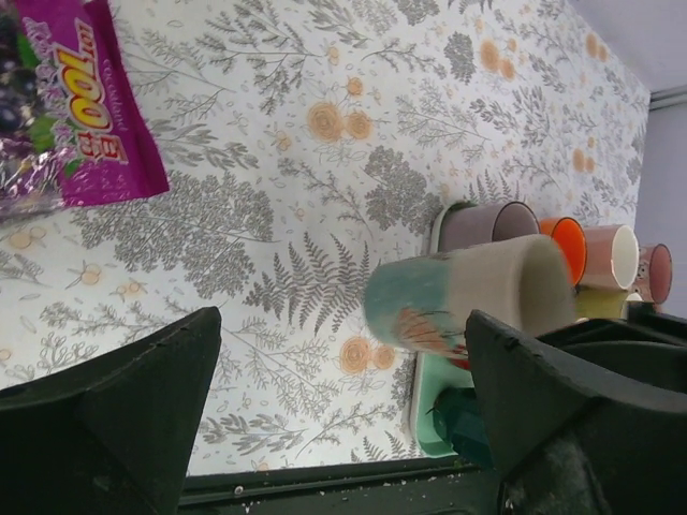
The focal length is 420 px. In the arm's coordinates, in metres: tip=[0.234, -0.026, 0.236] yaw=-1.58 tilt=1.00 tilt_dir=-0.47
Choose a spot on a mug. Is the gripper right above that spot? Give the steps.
Mug: at (421, 299)
Spot straight below the gripper: (180, 281)
Error right in the picture ≈ 0.133 m
Error up in the picture ≈ -0.009 m
Picture right, in the arm's axes = (cos(yaw), sin(yaw)) = (cos(-1.58), sin(-1.58)) = (-0.009, -1.000)
Picture up, in the arm's axes = (-sin(yaw), cos(yaw)) = (1.000, -0.009)
Move = error right × picture right + error up × picture up = 0.133 × (-0.009, -1.000) + (-0.009) × (1.000, -0.009) = (-0.010, -0.133) m
Goal = tip + move = (0.234, -0.026) + (-0.010, -0.133) = (0.224, -0.159) m
Distance to move = √((-0.010)² + (-0.133)²) = 0.133 m
Lined up (within 0.02 m)? 0.133 ≥ 0.02, so no
